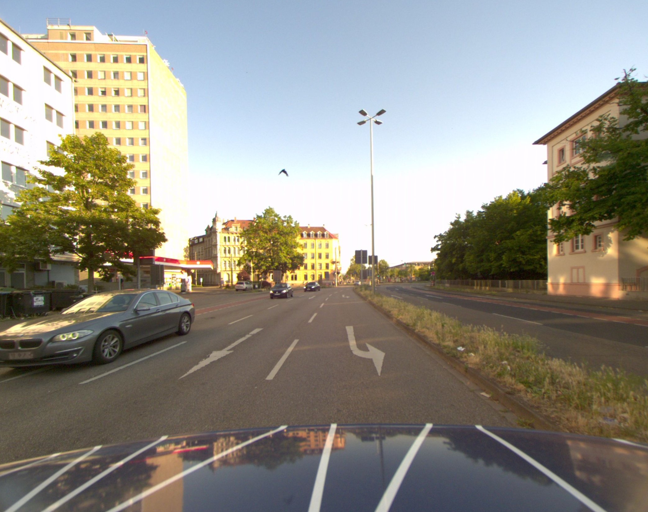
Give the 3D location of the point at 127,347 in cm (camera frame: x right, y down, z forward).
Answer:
(-431, 204, 621)

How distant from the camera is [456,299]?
20928mm

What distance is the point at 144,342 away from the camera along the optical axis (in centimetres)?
678

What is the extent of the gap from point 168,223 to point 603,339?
60178 mm

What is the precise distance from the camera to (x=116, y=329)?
235 inches

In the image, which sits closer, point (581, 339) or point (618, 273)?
point (581, 339)

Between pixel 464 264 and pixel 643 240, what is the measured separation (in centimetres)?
1980

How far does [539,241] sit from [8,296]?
1574 inches

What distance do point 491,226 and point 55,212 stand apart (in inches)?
1421

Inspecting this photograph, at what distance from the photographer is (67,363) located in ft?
16.4

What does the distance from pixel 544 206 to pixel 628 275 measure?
6673 mm

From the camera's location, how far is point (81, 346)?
5.21m

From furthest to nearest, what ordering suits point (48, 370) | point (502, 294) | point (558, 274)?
1. point (502, 294)
2. point (558, 274)
3. point (48, 370)

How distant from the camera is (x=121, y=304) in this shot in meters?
7.80

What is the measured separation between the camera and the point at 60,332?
17.5 feet

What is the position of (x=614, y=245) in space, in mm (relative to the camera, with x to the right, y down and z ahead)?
(18031, -641, 16917)

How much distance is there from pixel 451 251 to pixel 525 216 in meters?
12.2

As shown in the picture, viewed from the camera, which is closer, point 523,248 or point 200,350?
point 200,350

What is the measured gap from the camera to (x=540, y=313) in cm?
1251

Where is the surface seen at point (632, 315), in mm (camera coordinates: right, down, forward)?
(13834, 2652, 11877)

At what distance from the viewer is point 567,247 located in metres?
20.7

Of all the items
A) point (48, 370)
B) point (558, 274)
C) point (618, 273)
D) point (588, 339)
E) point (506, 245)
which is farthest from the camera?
point (506, 245)

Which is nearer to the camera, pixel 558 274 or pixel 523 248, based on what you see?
pixel 558 274
